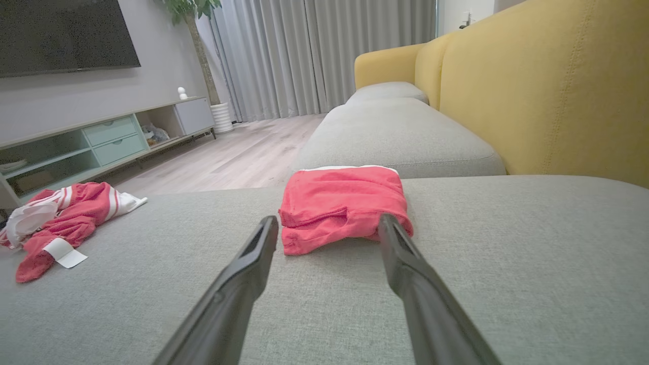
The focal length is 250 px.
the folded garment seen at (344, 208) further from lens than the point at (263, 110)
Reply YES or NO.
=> NO
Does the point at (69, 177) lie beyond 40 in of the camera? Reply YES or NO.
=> YES
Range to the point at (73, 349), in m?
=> Around 0.215 m
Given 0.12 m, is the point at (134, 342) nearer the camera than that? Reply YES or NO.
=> NO
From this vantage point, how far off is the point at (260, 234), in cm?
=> Around 9.7 cm
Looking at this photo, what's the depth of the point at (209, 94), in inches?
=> Around 126.5 in
